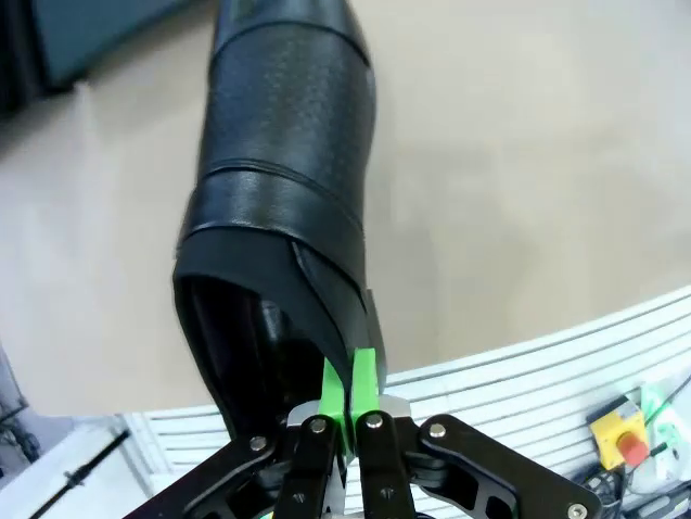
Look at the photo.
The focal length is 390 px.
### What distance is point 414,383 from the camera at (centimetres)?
49.4 cm

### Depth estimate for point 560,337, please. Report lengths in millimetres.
460 mm

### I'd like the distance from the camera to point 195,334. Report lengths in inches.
5.7 in

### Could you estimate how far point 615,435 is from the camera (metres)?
0.412 m

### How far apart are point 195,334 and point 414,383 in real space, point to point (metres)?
0.403 m

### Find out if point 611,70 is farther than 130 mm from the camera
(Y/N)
Y

